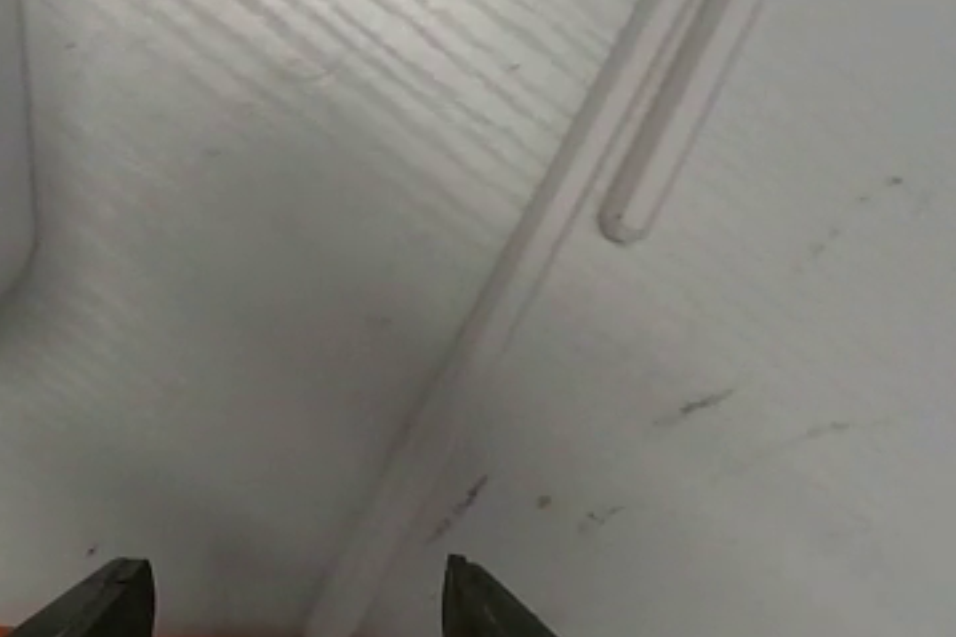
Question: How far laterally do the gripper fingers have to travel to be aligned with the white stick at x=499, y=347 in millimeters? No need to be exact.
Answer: 33 mm right

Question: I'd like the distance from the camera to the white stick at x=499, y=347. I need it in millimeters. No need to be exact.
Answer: 175 mm

